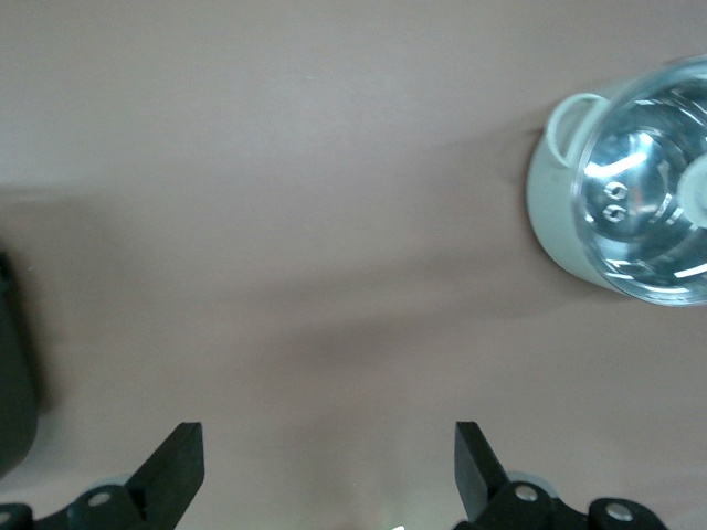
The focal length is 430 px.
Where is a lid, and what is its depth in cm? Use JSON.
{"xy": [639, 192], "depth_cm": 48.7}
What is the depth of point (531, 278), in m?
0.571
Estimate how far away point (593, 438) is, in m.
0.620
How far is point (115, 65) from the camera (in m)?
0.512
